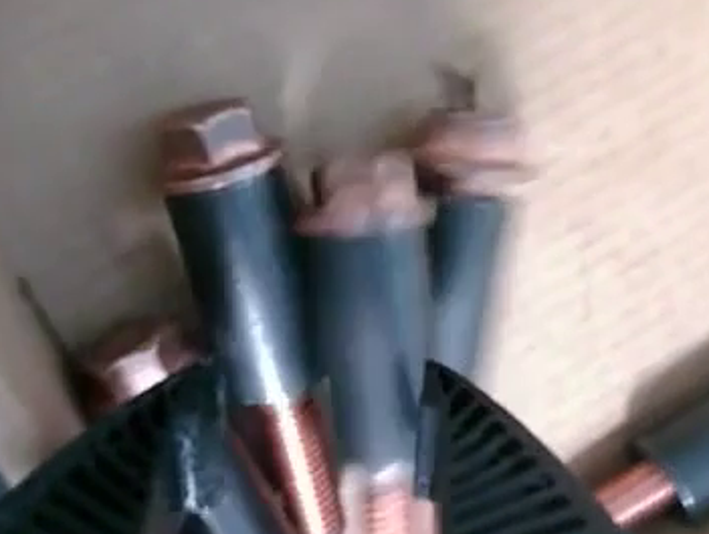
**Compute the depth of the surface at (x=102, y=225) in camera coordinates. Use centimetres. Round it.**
14 centimetres

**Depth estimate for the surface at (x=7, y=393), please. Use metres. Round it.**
0.11 metres

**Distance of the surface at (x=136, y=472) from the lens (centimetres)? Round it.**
11 centimetres

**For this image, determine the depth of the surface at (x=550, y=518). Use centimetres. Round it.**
10 centimetres

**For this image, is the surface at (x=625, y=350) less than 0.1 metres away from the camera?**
No

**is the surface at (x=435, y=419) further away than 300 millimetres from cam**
No

